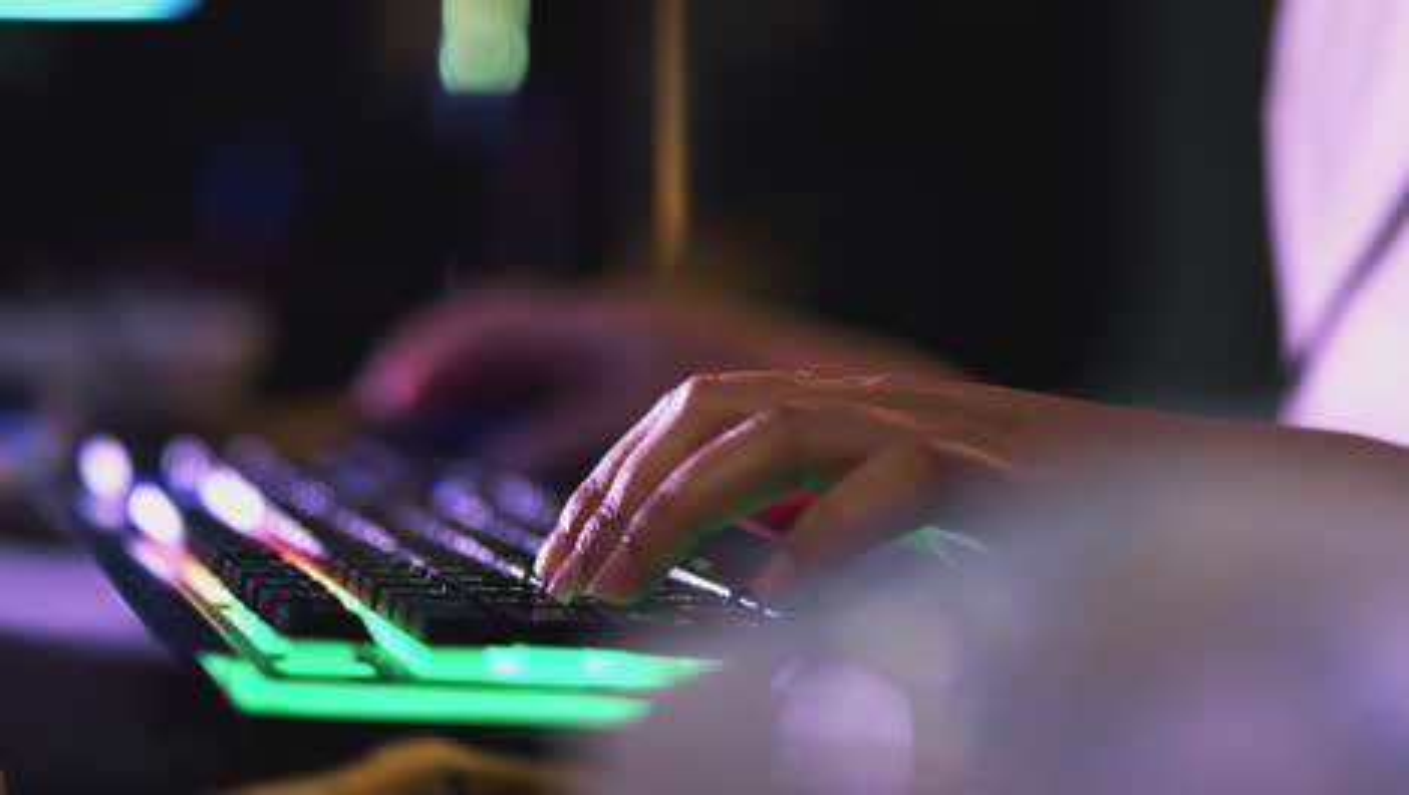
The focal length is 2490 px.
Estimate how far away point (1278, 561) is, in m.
0.614
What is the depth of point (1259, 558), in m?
0.613
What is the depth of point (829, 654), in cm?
59.3
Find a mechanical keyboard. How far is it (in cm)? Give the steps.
Location: (380, 585)
Endpoints: (43, 501), (712, 664)
Size in the image = √((712 − 43)² + (664 − 501)²) = 689 px
Actual size ≈ 19.0 cm
Depth = focal length × actual size ÷ size in the image = 2490 × 19.0 ÷ 689 = 68.7 cm
